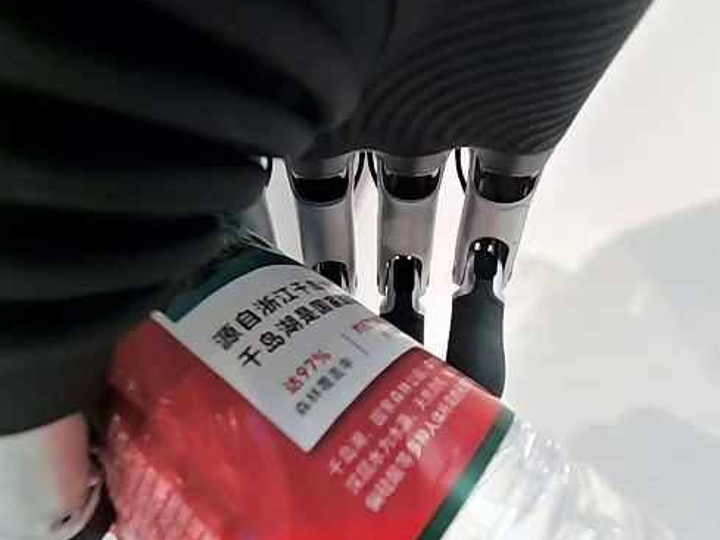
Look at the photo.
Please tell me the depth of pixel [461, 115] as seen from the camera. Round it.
3 inches
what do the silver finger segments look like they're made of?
They look like they're made of metal.
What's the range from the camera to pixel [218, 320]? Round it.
3 inches
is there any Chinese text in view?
Yes, there is Chinese text printed on the label.
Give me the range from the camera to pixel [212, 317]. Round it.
3 inches
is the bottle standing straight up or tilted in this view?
tilted in the view
